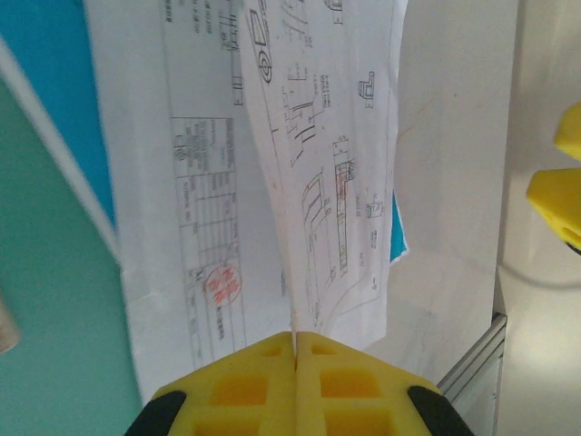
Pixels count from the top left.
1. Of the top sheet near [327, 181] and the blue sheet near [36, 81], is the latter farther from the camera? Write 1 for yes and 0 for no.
0
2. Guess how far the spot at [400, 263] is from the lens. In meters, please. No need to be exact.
It's 0.33 m away.
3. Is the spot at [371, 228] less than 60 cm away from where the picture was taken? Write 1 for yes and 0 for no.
1
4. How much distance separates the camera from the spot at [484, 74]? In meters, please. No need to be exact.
Estimated at 0.38 m.
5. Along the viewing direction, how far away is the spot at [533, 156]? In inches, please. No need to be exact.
Maybe 19 in.
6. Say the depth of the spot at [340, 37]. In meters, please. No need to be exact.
I'd say 0.23 m.
